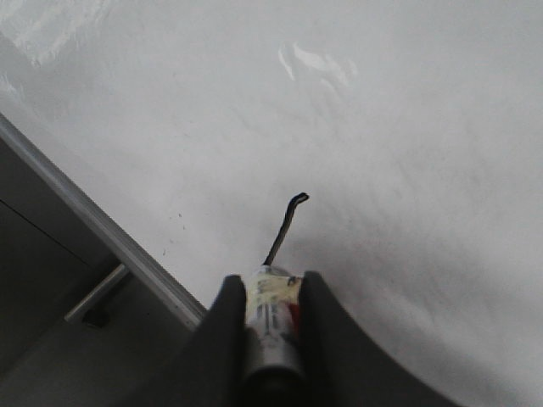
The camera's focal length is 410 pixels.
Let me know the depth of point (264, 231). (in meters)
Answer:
0.205
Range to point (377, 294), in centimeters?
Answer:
17.4
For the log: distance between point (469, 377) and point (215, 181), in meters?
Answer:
0.143
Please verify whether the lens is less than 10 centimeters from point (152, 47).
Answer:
no
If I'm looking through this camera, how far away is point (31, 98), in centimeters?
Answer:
33.4
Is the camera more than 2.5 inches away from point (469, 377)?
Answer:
yes
